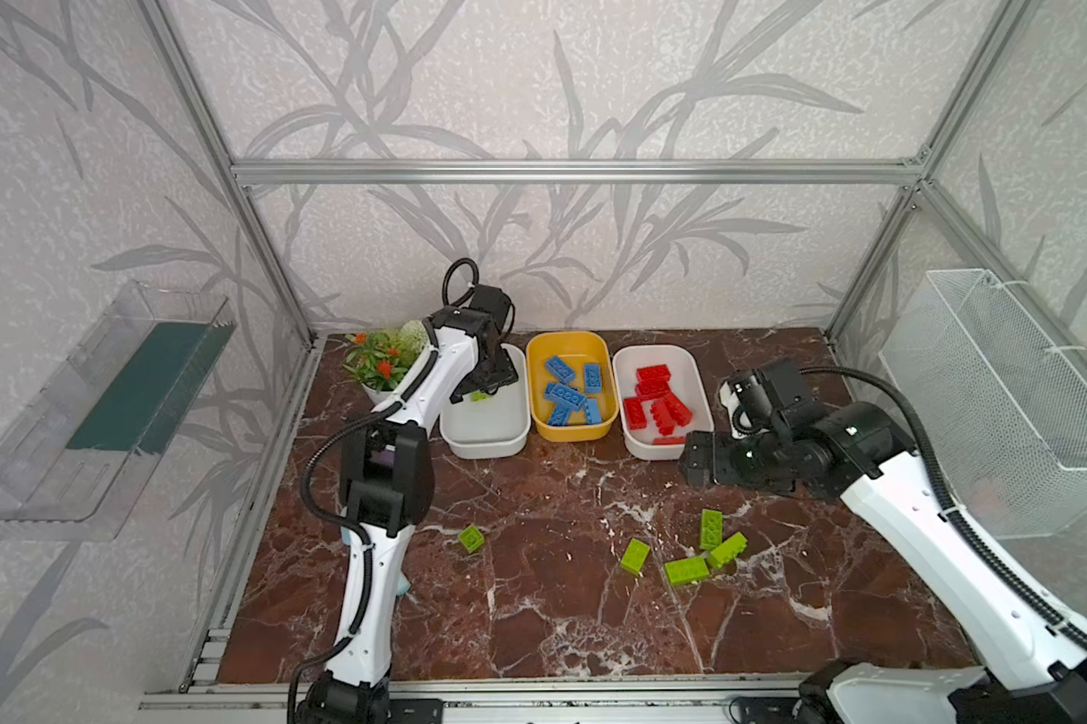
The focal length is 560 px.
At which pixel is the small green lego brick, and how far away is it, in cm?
(637, 553), 90.1 cm
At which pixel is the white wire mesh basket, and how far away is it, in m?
(1038, 455), 0.622 m
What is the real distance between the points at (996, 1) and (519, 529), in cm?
105.3
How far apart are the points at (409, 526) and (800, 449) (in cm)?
42.3
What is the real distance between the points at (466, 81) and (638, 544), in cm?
78.8
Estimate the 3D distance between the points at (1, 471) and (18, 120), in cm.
37.7
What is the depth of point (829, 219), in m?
1.062
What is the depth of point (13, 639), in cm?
59.7
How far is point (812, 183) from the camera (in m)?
1.012
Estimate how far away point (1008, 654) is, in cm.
40.9
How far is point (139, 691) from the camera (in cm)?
77.8
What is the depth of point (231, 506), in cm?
100.1
